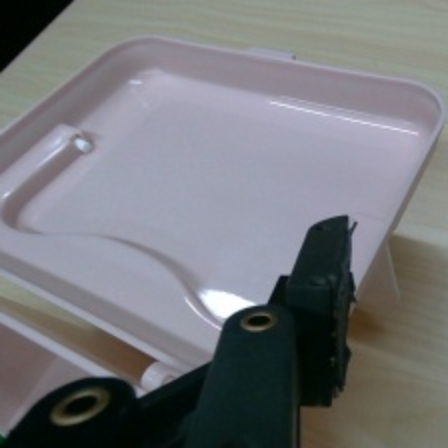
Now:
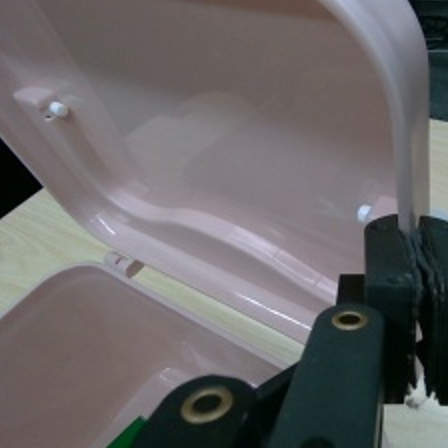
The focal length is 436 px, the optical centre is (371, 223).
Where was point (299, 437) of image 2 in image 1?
on the gripper
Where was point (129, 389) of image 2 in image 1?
[36, 368]
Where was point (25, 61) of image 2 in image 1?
out of view
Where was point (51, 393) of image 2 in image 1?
out of view
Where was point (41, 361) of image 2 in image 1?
out of view
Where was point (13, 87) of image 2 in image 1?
out of view
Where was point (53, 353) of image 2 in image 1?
out of view
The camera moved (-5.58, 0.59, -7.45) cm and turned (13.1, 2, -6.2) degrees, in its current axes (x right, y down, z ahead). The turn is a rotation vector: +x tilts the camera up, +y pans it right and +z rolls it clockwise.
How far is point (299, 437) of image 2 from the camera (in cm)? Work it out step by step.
Match in image 1: it moves with the camera, so can't triangulate
Depth: about 4.9 cm
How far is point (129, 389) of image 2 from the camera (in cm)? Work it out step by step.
Match in image 1: (36, 368)
Lens distortion: small
Without the rotation = (36, 368) rotated by (-13.1, -2, 6.2) degrees = (-47, 451)
Parallax in x = -47 - 129 = -176 px
Pixels from centre = -47 - 371 = -418 px
Depth = (focal length * move right - pixels from centre * move ahead) / parallax = (436 * (-5.58) - (-418) * (-7.45)) / (-176) = (-2432.88 - 3114.1) / (-176) = -5546.98 / (-176) = 31.5 cm
